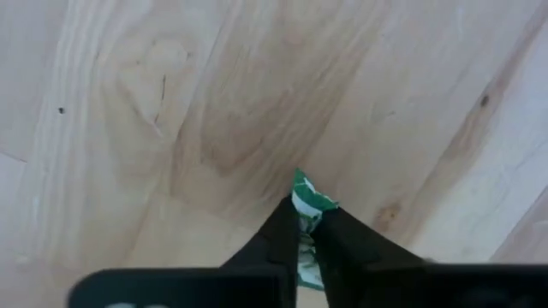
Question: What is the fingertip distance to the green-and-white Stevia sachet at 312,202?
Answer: approximately 0.015 m

